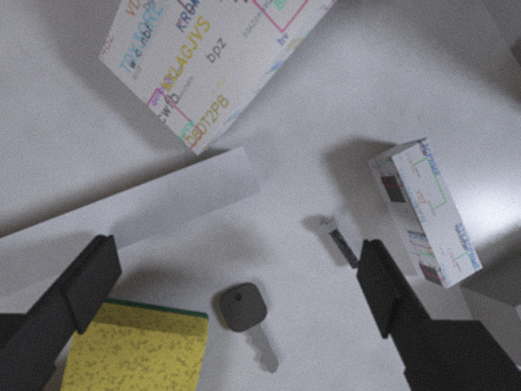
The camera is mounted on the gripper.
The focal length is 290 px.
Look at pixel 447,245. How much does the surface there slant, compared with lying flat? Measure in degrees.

Approx. 0 deg

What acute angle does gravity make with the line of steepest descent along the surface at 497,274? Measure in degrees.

Approx. 0 deg

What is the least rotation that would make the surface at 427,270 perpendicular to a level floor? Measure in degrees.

Approx. 0 deg

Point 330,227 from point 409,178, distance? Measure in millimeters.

Approx. 47 mm

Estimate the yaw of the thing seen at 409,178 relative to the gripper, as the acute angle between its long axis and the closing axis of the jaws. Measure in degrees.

Approx. 63 deg

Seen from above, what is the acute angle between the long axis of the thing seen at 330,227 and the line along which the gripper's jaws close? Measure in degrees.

Approx. 55 deg

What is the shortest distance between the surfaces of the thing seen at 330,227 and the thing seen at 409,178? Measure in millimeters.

Approx. 31 mm

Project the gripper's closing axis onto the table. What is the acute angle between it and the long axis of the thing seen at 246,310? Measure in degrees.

Approx. 64 deg

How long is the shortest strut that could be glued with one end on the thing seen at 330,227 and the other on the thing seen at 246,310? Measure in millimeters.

Approx. 47 mm

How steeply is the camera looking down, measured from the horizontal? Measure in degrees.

Approx. 82 deg

